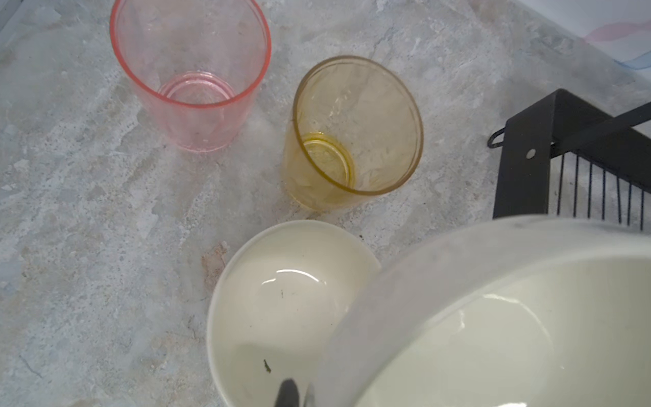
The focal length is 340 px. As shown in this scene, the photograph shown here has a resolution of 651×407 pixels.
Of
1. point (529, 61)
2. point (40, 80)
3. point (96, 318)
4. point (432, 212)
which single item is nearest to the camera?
point (96, 318)

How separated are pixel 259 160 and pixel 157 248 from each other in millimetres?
97

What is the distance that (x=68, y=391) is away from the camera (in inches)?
7.98

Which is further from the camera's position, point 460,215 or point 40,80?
point 460,215

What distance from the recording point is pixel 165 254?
0.237 metres

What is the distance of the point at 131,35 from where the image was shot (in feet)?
0.637

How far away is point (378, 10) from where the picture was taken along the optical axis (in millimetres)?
349

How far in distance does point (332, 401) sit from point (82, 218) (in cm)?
23.0

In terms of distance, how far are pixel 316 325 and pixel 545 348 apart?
163 mm

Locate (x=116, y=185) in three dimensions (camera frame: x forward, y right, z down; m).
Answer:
(0.236, -0.148, -0.012)

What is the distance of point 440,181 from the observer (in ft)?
1.070

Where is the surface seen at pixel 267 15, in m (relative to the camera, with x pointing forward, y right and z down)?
(0.307, -0.053, -0.159)

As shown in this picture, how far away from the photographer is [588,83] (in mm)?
426

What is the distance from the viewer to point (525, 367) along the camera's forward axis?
12.4 cm

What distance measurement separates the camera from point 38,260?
212mm

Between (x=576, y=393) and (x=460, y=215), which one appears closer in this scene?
(x=576, y=393)

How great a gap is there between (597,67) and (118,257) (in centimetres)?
55.3

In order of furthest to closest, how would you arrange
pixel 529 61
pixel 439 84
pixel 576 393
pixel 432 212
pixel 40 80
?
pixel 529 61
pixel 439 84
pixel 432 212
pixel 40 80
pixel 576 393

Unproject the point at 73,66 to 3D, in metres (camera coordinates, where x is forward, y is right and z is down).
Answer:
(0.245, -0.187, -0.095)

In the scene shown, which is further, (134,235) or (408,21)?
(408,21)

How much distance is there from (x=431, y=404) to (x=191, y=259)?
0.180 m

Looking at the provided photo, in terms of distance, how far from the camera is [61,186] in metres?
0.225

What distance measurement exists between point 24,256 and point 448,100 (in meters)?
0.368
